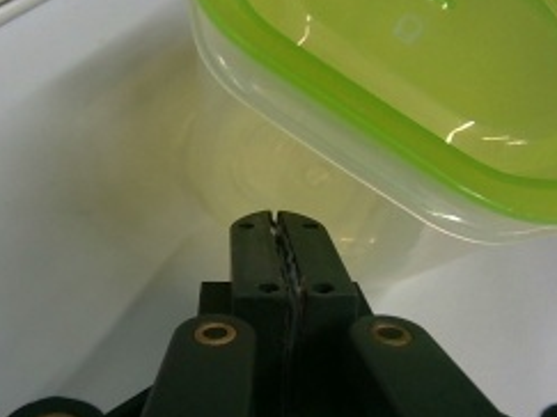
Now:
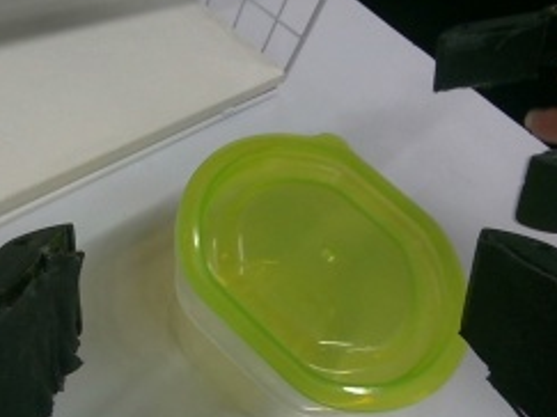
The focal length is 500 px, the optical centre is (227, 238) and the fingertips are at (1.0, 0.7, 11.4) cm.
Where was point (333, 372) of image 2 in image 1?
[511, 171]
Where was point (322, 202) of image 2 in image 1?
out of view
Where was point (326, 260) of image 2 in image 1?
[438, 7]
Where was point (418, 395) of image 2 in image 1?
out of view
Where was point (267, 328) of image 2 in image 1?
[388, 101]
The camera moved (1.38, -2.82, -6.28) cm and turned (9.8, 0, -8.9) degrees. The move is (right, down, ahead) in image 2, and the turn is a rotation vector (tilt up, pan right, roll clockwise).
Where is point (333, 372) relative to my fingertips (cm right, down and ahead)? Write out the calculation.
Same point in image 1: (511, 171)
Lens distortion: small
With the camera's turn undone = (511, 171) rotated by (-9.8, 0, 8.9) degrees = (511, 301)
Shift in x = 511 - 333 = 178 px
Pixels from centre = 511 - 227 = 284 px
Depth = (focal length * move right - pixels from centre * move ahead) / shift = (500 * 1.38 - 284 * (-6.28)) / 178 = (690 - (-1783.52)) / 178 = 2473.52 / 178 = 13.9 cm
Right of the camera = (x - centre x) * depth / focal length = (333 - 227) * 13.9 / 500 = 2.9 cm
Down from the camera = (y - centre y) * depth / focal length = (372 - 238) * 13.9 / 500 = 3.7 cm
From the fingertips = (right, down, depth) - fingertips = (2.9, 3.7, 13.9) - (1.0, 0.7, 11.4) = (1.9, 3.0, 2.5) cm
Between the fingers? no
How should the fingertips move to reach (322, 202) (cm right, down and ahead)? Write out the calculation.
Same point in image 1: out of view, so can't triangulate
Depth by eye ≈ 18.5 cm
Right of the camera = (x - centre x) * depth / focal length = (322 - 227) * 18.5 / 500 = 3.5 cm
Down from the camera = (y - centre y) * depth / focal length = (202 - 238) * 18.5 / 500 = -1.3 cm
From the fingertips = (right, down, depth) - fingertips = (3.5, -1.3, 18.5) - (1.0, 0.7, 11.4) = (2.5, -2.0, 7.1) cm
Between the fingers? no
